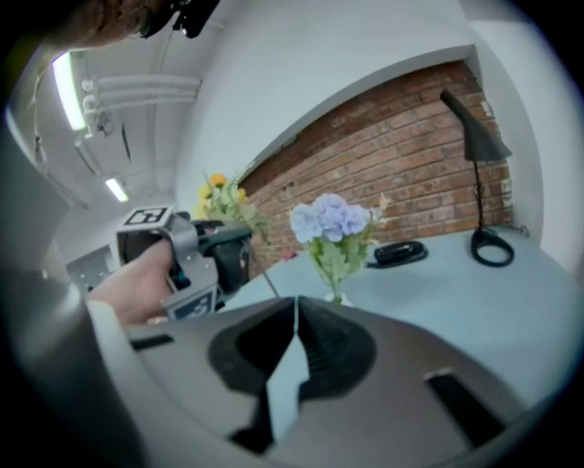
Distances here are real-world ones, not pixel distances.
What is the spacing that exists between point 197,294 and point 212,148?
1.460m

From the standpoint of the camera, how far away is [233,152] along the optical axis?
888 mm

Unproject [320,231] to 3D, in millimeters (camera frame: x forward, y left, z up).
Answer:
(175, -33, -3)

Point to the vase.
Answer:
(338, 300)

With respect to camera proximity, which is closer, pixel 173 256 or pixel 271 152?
pixel 173 256

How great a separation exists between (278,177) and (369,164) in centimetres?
56.0

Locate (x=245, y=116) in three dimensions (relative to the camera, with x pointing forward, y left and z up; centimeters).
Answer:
(69.8, 32.0, 71.5)

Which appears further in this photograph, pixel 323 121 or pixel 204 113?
pixel 204 113

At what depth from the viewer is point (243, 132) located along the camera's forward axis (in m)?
0.754

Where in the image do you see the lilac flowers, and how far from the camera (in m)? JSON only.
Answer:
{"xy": [334, 219], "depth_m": 0.180}

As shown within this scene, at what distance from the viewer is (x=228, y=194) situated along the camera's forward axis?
255 millimetres

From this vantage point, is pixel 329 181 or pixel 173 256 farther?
pixel 329 181

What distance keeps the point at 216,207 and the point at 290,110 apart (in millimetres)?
594

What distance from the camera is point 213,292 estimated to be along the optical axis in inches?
4.56

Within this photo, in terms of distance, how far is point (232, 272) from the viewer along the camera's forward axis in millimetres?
185

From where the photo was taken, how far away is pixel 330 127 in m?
0.568

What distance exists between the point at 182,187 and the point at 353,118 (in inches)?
131.55

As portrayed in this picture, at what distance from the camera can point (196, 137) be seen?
1.266 metres

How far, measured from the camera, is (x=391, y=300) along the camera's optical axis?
287mm
